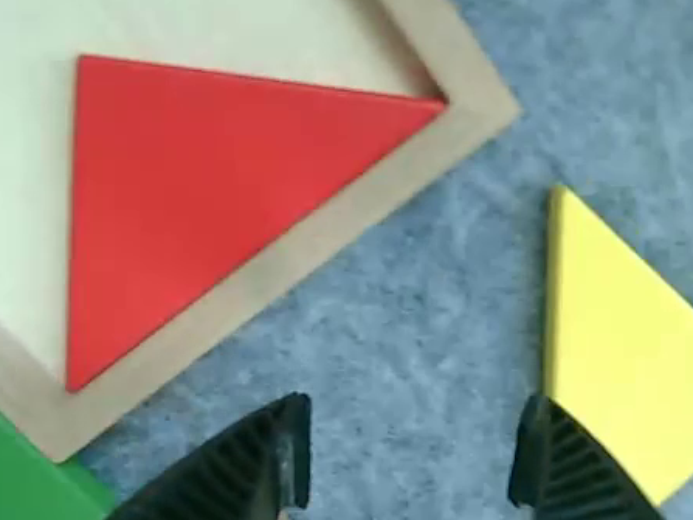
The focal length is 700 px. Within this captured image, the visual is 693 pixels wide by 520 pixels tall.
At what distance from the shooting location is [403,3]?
0.423ft

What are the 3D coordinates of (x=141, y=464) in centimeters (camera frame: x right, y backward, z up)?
(-4.8, -16.2, -4.8)

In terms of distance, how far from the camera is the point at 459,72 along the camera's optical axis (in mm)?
132

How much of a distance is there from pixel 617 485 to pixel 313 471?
0.266 ft

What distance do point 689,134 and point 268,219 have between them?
87 mm

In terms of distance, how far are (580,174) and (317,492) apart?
0.306ft

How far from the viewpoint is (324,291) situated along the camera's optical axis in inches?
5.98

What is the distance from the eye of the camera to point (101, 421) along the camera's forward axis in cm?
15.0

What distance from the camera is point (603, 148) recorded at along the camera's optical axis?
14.4 cm

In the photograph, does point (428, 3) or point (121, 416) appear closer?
point (428, 3)

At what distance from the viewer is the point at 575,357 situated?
145 mm

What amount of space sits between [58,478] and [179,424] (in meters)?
0.028

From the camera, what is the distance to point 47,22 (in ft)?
0.450

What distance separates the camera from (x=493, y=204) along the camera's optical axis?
14.7 centimetres

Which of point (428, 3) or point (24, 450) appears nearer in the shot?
point (428, 3)

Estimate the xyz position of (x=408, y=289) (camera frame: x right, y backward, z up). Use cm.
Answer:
(1.4, -15.2, -0.6)

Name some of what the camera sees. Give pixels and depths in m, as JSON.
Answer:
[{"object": "yellow triangle", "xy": [633, 362], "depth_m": 0.145}]
